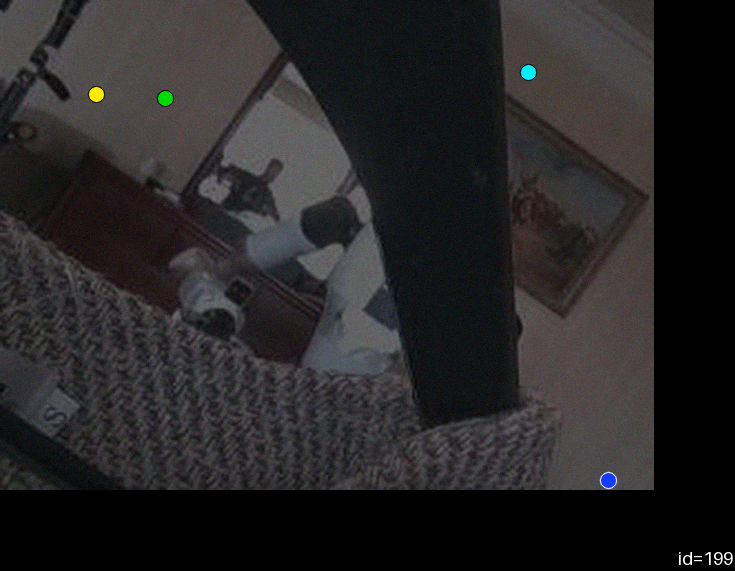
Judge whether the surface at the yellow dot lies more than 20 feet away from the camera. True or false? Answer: False
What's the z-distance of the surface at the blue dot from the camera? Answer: 11.3 feet
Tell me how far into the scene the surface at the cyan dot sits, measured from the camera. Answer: 11.7 feet
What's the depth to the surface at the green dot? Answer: 11.9 feet
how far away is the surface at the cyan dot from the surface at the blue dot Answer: 5.7 feet
